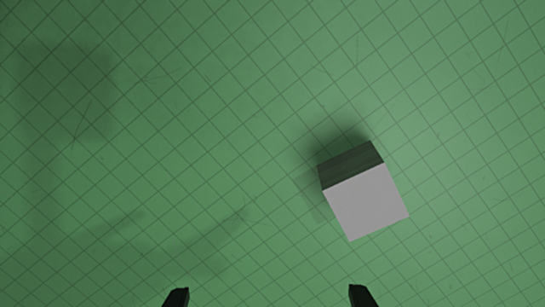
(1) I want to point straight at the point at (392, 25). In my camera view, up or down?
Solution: Up
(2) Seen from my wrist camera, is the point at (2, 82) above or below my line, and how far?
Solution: Up: 0.045 metres
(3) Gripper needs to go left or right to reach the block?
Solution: Right
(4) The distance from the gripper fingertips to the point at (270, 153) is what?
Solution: 0.101 metres
